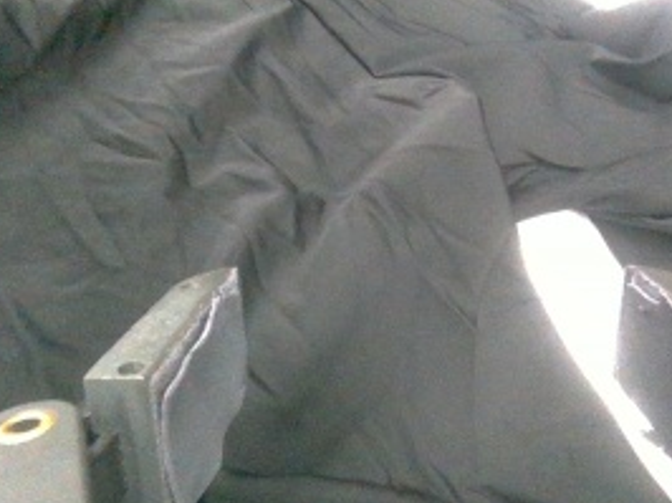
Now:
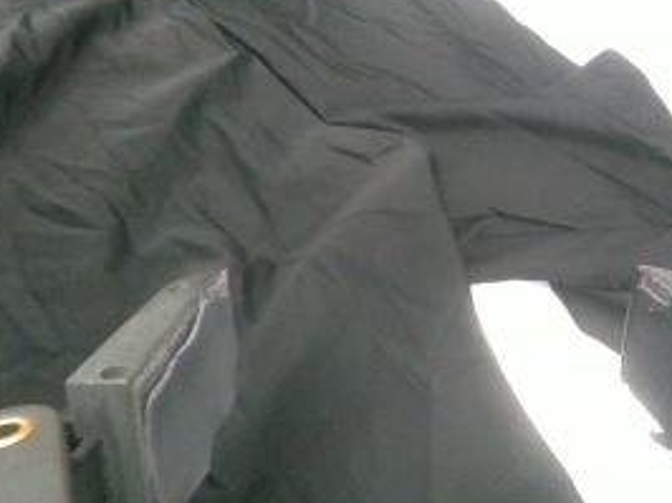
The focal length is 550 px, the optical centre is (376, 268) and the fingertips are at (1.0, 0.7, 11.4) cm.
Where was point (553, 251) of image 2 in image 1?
[595, 186]
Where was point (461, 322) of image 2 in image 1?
[506, 260]
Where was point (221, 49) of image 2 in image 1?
[275, 0]
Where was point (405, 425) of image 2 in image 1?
[449, 356]
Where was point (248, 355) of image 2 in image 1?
[299, 282]
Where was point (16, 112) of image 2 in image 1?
[84, 51]
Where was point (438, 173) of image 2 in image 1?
[484, 115]
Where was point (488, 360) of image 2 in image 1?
[532, 300]
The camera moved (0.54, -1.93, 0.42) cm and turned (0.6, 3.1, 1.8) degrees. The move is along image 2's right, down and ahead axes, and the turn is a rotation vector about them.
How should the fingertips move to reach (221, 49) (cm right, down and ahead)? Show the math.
Same point in image 1: (275, 0)
Lens distortion: small
Without the rotation = (275, 0) rotated by (-0.6, -3.1, -1.8) degrees = (236, 8)
Shift in y = 8 - 49 = -41 px
Pixels from centre = 8 - 268 = -260 px
Depth = (focal length × move down - pixels from centre × move ahead) / shift = (550 × (-1.93) - (-260) × 0.42) / (-41) = (-1061.5 - (-109.2)) / (-41) = -952.3 / (-41) = 23.2 cm
Right of the camera = (x - centre x) × depth / focal length = (221 - 376) × 23.2 / 550 = -6.5 cm
Down from the camera = (y - centre y) × depth / focal length = (49 - 268) × 23.2 / 550 = -9.2 cm
Offset = (right, down, depth) - fingertips = (-6.5, -9.2, 23.2) - (1.0, 0.7, 11.4) = (-7.5, -9.9, 11.8) cm
Between the fingers? no
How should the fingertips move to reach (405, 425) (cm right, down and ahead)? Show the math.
Same point in image 1: (449, 356)
Lens distortion: small
Without the rotation = (449, 356) rotated by (-0.6, -3.1, -1.8) degrees = (422, 360)
Shift in y = 360 - 425 = -65 px
Pixels from centre = 360 - 268 = 92 px
Depth = (focal length × move down - pixels from centre × move ahead) / shift = (550 × (-1.93) - 92 × 0.42) / (-65) = (-1061.5 - 38.64) / (-65) = -1100.14 / (-65) = 16.9 cm
Right of the camera = (x - centre x) × depth / focal length = (405 - 376) × 16.9 / 550 = 0.9 cm
Down from the camera = (y - centre y) × depth / focal length = (425 - 268) × 16.9 / 550 = 4.8 cm
Offset = (right, down, depth) - fingertips = (0.9, 4.8, 16.9) - (1.0, 0.7, 11.4) = (-0.1, 4.1, 5.5) cm
Between the fingers? no
